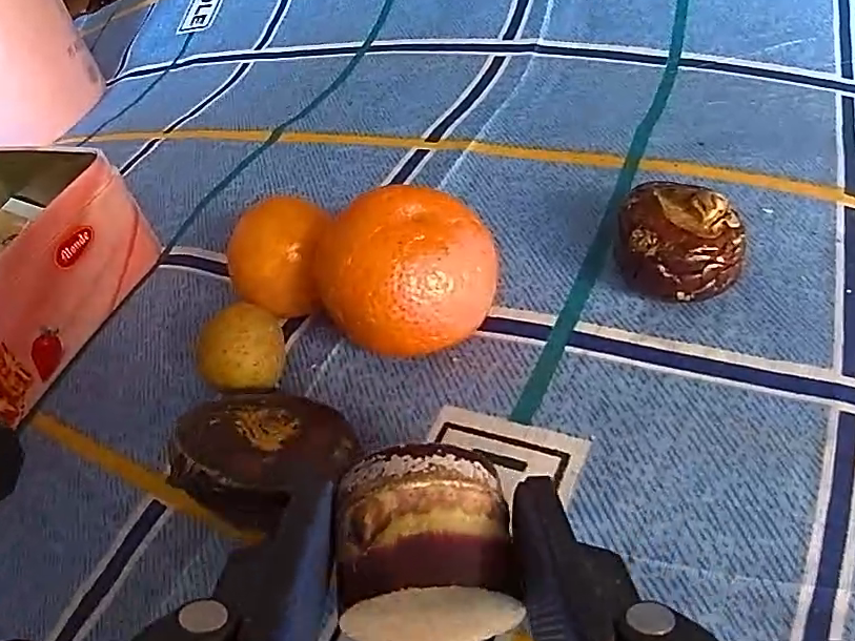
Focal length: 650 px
**Question:** Which of the orange near x=409, y=265 or the round dark purple-brown fruit near x=240, y=455 sits with a smaller gap to the image's lower border? Answer in JSON.
**Answer:** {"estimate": "the round dark purple-brown fruit"}

**Question:** Suppose something hits the orange near x=409, y=265 on the side next to the round dark purple-brown fruit near x=240, y=455. Does the orange near x=409, y=265 move right or left in the image? Answer in JSON.
**Answer:** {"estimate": "right"}

**Question:** Sweeping the round dark purple-brown fruit near x=240, y=455 closer to the orange near x=409, y=265: fingers go on which side of the round dark purple-brown fruit near x=240, y=455, left or right, in the camera view? Answer in JSON.
**Answer:** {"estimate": "left"}

**Question:** If a loop walks image rows from top to bottom, which of the round dark purple-brown fruit near x=240, y=455 or the orange near x=409, y=265 does it hit first? Answer in JSON.
**Answer:** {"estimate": "the orange"}

